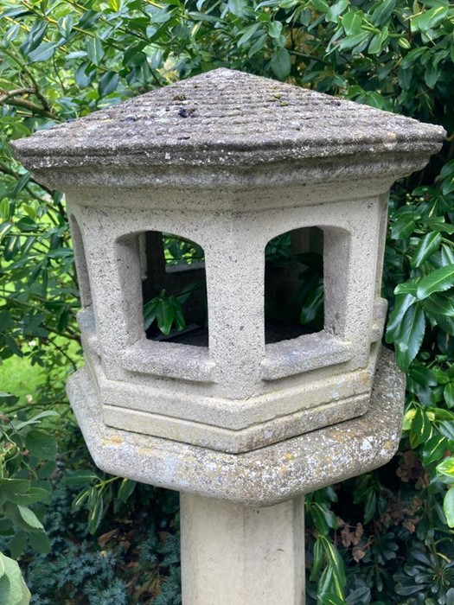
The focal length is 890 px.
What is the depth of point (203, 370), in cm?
90.3
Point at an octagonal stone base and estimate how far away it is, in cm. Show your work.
Pixel: (252, 466)
Opposite edges: (93, 455), (397, 442)
Size in pixels = √((397 − 93)² + (455 − 442)²) = 304 px
Real size ≈ 32.3 cm
Depth = focal length × real size ÷ size in pixels = 890 × 32.3 ÷ 304 = 94.6 cm
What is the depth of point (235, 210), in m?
0.85
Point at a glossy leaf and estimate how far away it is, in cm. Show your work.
Pixel: (410, 336)
Opposite edges: (402, 369), (418, 304)
Size in pixels = √((418 − 402)² + (369 − 304)²) = 67 px
Real size ≈ 7.0 cm
Depth = focal length × real size ÷ size in pixels = 890 × 7.0 ÷ 67 = 93.0 cm
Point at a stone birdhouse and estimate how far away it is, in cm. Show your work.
Pixel: (242, 298)
Opposite edges: (220, 69), (251, 601)
Size in pixels = √((251 − 220)² + (601 − 69)²) = 533 px
Real size ≈ 55.6 cm
Depth = focal length × real size ÷ size in pixels = 890 × 55.6 ÷ 533 = 92.8 cm
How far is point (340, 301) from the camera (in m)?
0.96
